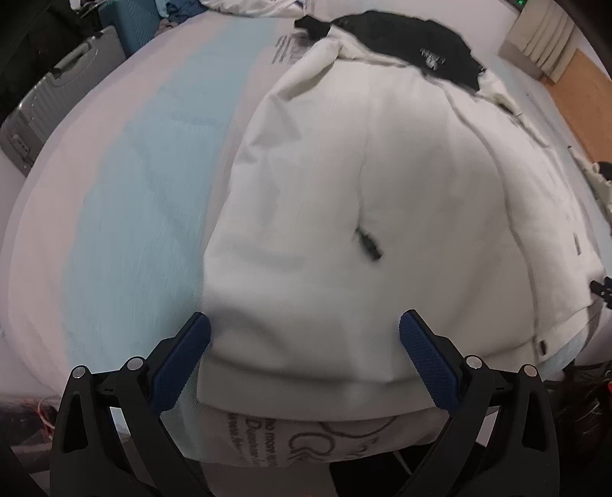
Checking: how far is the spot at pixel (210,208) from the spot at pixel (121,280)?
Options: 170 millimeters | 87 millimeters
87 millimeters
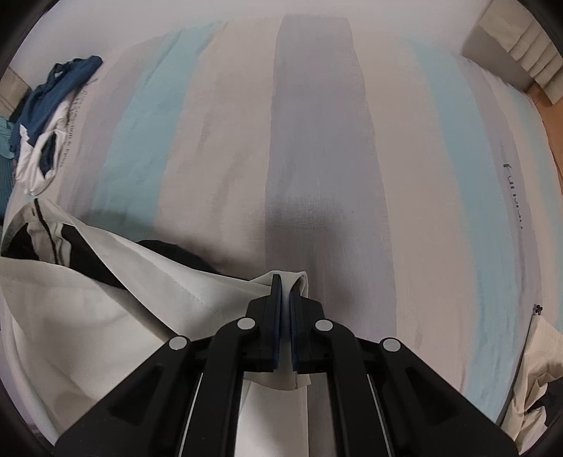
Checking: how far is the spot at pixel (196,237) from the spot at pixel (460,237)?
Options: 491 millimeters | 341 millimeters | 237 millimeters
341 millimeters
